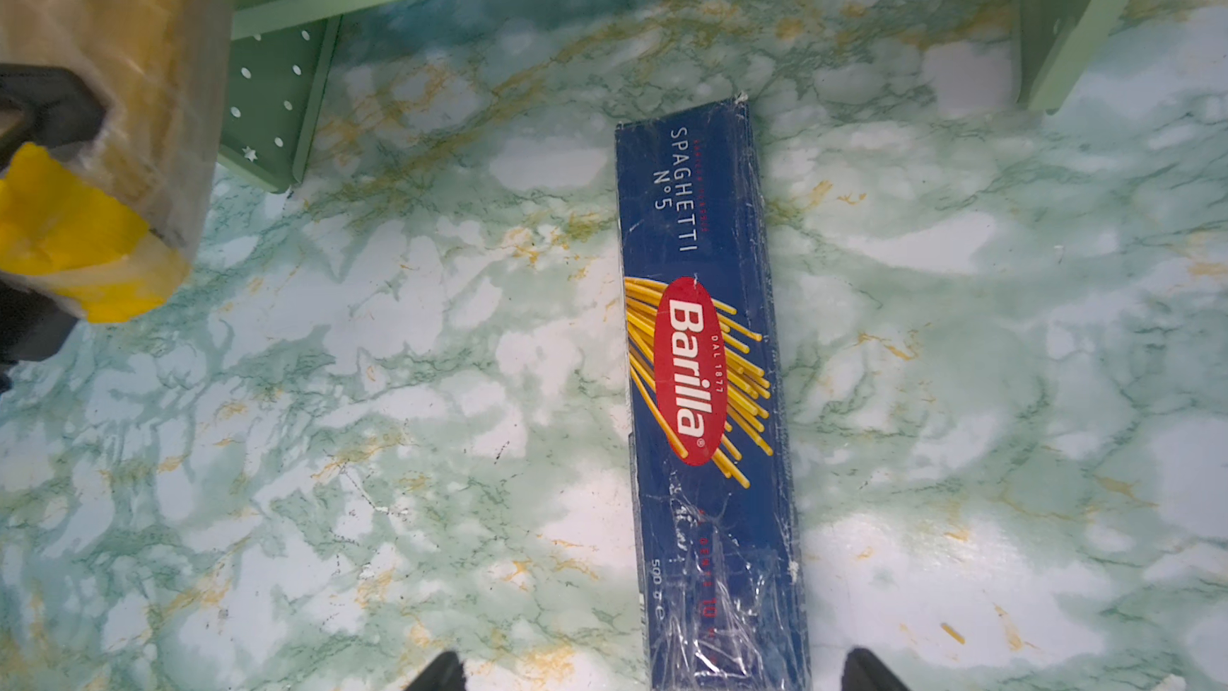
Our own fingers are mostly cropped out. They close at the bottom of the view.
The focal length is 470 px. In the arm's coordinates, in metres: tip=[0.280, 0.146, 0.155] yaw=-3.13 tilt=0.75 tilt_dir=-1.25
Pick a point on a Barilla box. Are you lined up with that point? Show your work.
Barilla box: at (724, 612)
Going straight down, the gripper lands at: (716, 599)
Offset right in the image ≈ 0.003 m
Offset up in the image ≈ -0.005 m
Image right, in the arm's axes = (cos(yaw), sin(yaw)) = (cos(-3.13), sin(-3.13)) = (-1.000, -0.012)
Image up, in the arm's axes = (-sin(yaw), cos(yaw)) = (0.012, -1.000)
Move = offset right · image right + offset up · image up = 0.003 · (-1.000, -0.012) + (-0.005) · (0.012, -1.000) = (-0.003, 0.005) m
Goal = tip + move = (0.280, 0.146) + (-0.003, 0.005) = (0.277, 0.151) m
Length of the move = √((-0.003)² + 0.005²) = 0.006 m
Lined up (within 0.02 m)? 0.006 < 0.02, so yes
